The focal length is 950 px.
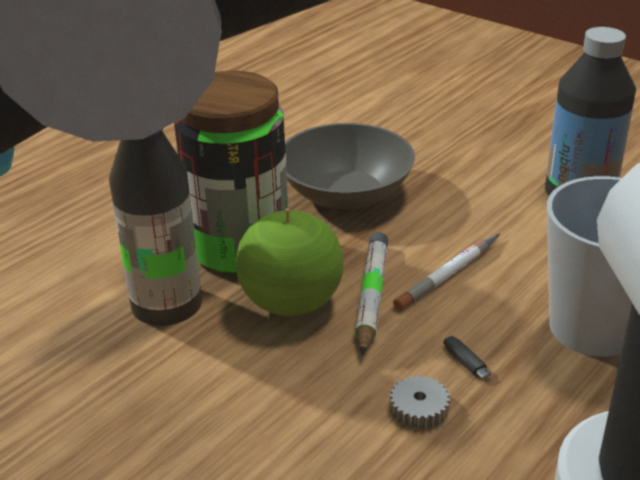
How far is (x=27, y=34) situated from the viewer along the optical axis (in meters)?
0.31

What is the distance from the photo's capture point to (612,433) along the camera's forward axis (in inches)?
19.39

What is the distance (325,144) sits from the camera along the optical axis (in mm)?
844

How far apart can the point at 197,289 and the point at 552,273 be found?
0.25 m

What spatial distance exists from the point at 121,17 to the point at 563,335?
0.43m

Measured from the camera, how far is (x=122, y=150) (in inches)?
24.17

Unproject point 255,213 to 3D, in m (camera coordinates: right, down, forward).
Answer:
(-0.047, -0.019, 0.694)

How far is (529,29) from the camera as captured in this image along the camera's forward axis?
2.86 metres

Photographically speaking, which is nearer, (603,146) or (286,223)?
(286,223)

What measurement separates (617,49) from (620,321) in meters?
0.23

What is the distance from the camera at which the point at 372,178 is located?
0.83 metres

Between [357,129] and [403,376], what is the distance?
28.6 cm

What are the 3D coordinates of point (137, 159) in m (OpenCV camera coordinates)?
(-0.118, -0.052, 0.610)

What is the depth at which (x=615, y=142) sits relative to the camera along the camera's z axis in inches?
29.84

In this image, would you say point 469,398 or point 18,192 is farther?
point 18,192

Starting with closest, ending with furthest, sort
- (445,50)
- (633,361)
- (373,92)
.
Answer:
(633,361), (373,92), (445,50)

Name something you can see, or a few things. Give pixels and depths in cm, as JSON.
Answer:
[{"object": "bottle", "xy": [156, 230], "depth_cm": 63.2}, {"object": "bowl", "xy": [347, 164], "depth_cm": 84.4}]

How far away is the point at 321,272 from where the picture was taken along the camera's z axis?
25.50 inches
